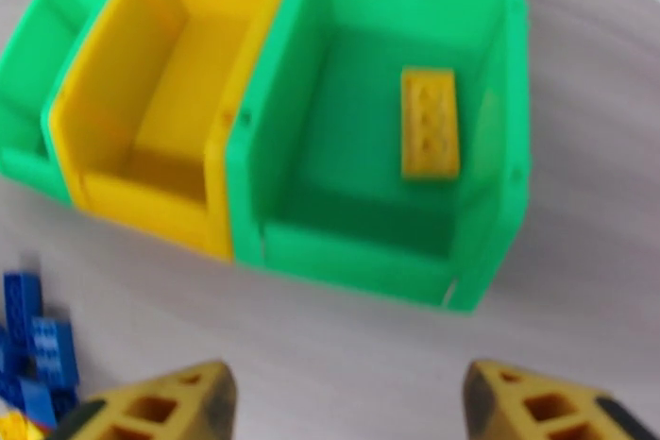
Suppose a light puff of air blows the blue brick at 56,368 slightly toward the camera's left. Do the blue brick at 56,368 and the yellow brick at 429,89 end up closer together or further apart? Further apart
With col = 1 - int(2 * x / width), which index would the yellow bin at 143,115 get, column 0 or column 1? Column 1
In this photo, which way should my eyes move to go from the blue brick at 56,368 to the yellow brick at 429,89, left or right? Right
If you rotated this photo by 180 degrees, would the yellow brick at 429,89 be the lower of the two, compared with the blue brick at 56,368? Yes
